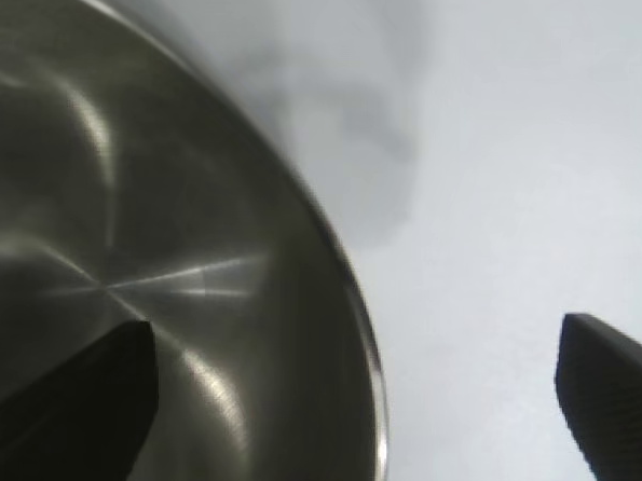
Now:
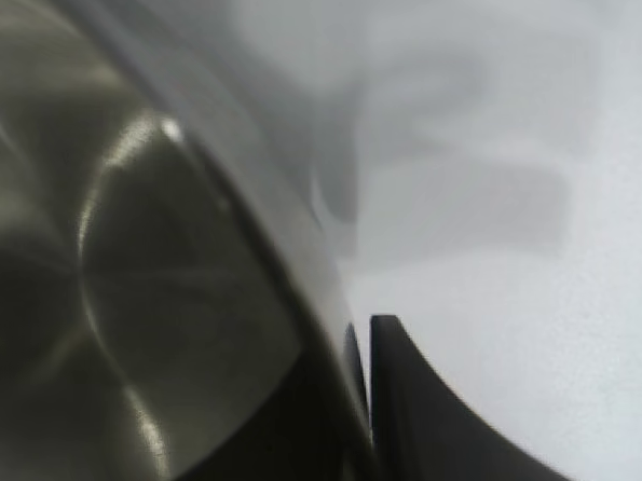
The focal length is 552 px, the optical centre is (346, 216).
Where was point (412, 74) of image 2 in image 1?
[330, 102]
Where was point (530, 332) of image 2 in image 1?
[423, 294]
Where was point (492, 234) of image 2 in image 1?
[392, 219]
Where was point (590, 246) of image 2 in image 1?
[461, 226]
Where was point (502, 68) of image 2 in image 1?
[392, 98]
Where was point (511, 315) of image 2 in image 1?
[409, 281]
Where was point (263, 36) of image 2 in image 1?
[221, 73]
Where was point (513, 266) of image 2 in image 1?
[408, 243]
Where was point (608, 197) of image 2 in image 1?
[470, 190]
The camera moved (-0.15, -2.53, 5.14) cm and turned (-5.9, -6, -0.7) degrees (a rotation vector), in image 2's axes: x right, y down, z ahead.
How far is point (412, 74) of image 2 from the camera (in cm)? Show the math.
Same point in image 1: (330, 102)
Lens distortion: small
Without the rotation = (330, 102) rotated by (5.9, 6, 0.7) degrees = (390, 41)
Shift in y = 41 − 74 = -33 px
Pixels from centre = 41 − 216 = -175 px
Depth = (focal length × move down − pixels from centre × move ahead) ÷ shift = (552 × (-2.53) − (-175) × 5.14) ÷ (-33) = (-1396.56 − (-899.5)) ÷ (-33) = -497.06 ÷ (-33) = 15.1 cm
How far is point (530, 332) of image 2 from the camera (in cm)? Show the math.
Same point in image 1: (423, 294)
Lens distortion: small
Without the rotation = (423, 294) rotated by (5.9, 6, 0.7) degrees = (481, 239)
Shift in y = 239 − 332 = -93 px
Pixels from centre = 239 − 216 = 23 px
Depth = (focal length × move down − pixels from centre × move ahead) ÷ shift = (552 × (-2.53) − 23 × 5.14) ÷ (-93) = (-1396.56 − 118.22) ÷ (-93) = -1514.78 ÷ (-93) = 16.3 cm
